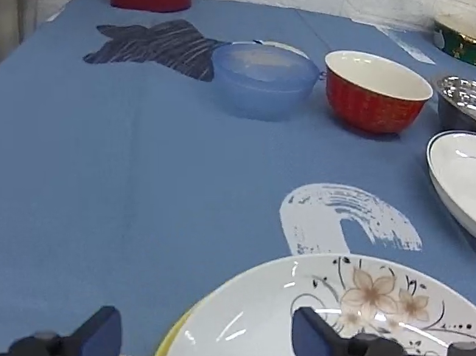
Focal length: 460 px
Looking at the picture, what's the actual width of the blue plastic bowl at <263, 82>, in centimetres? 9.0 centimetres
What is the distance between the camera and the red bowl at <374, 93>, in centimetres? 36.5 centimetres
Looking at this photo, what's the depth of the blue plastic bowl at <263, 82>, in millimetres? 372 millimetres
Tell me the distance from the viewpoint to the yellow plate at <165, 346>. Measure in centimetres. 18.2 centimetres
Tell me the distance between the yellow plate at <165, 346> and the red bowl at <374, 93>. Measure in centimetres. 28.6 centimetres
